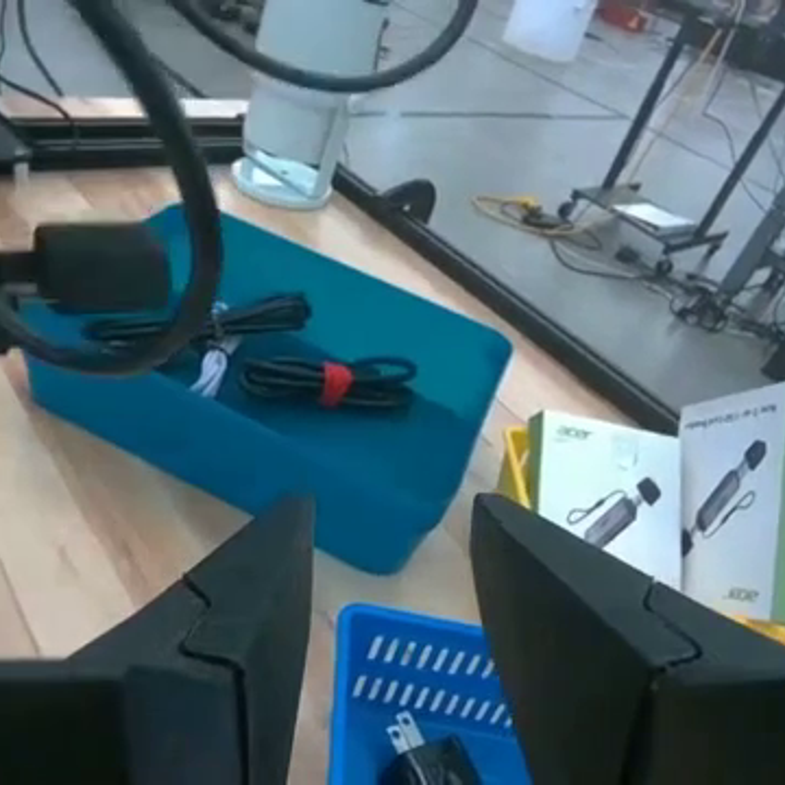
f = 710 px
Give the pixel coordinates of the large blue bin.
(369, 426)
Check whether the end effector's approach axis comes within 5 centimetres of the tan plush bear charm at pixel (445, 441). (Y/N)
I can't spot any tan plush bear charm.
